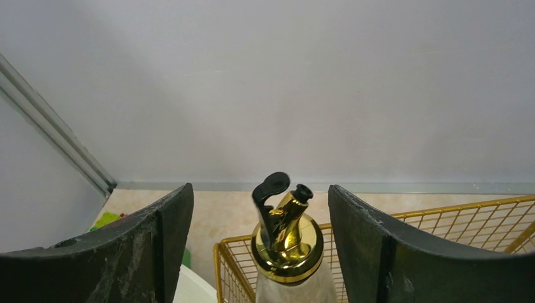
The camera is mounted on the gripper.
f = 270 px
Laterally, the gold pourer cap @ (x=286, y=241) lies away from the gripper tips by 0.5in right.
